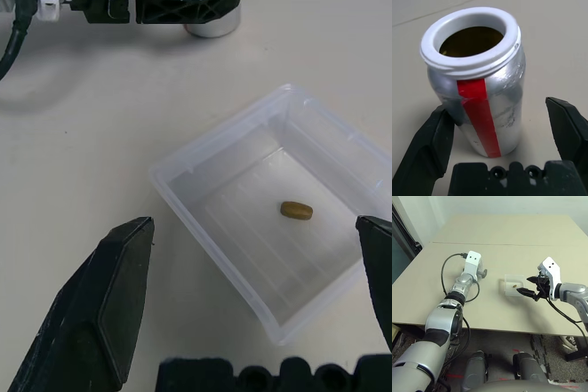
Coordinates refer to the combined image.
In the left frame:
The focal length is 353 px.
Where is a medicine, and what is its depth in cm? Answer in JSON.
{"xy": [296, 210], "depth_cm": 20.8}
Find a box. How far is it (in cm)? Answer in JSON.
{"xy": [216, 164], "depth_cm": 23.6}
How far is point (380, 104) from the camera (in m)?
0.267
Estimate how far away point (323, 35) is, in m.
0.320
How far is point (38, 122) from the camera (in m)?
0.279
